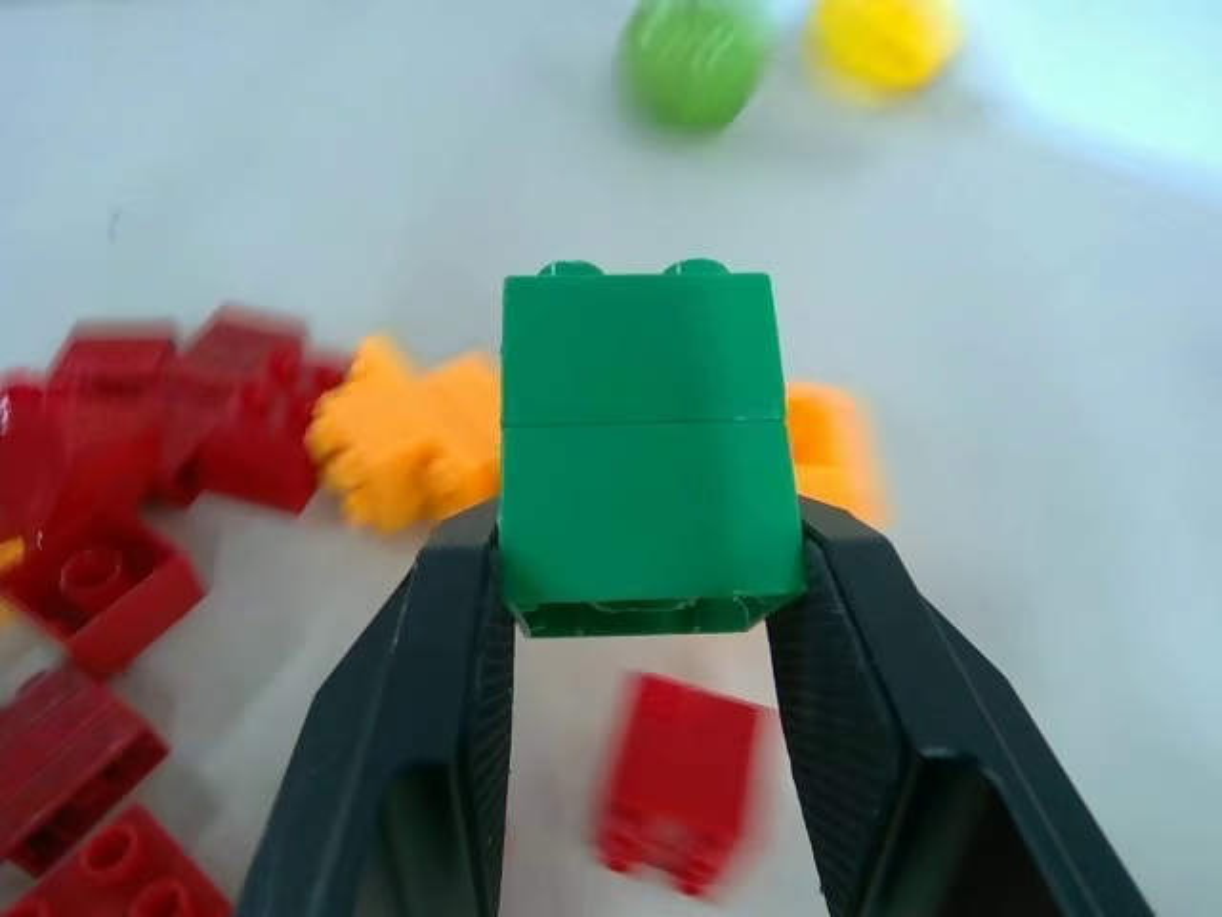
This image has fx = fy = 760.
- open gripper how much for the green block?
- 32 millimetres
